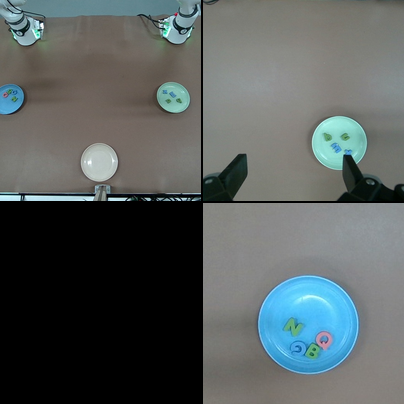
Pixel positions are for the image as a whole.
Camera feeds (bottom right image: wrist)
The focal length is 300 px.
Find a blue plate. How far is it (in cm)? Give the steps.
Pixel: (306, 297)
Opposite edges: (273, 289), (343, 360)
Size in the image = √((343 - 273)² + (360 - 289)²) = 100 px
Physical size ≈ 19.8 cm
Distance from the camera = focal length × physical size / size in the image = 300 × 19.8 / 100 = 59.4 cm
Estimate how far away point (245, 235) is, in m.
0.58
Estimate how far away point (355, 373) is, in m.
0.64
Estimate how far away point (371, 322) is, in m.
0.61
